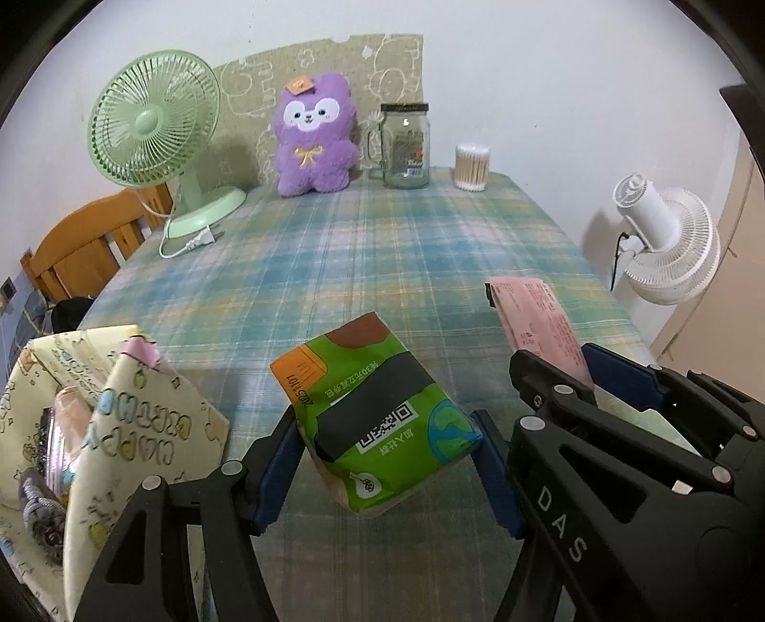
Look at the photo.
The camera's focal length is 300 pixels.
1. Toward the purple plush toy: must the pink pack at 540,325 shift left or right in the frame?
left
2. Depth relative to the camera, the pink pack at 540,325 vs the cotton-swab tub at 470,168: closer or farther?
closer
3. Along the horizontal axis of the image, is the cotton-swab tub at 470,168 left or right of the purple plush toy?
right
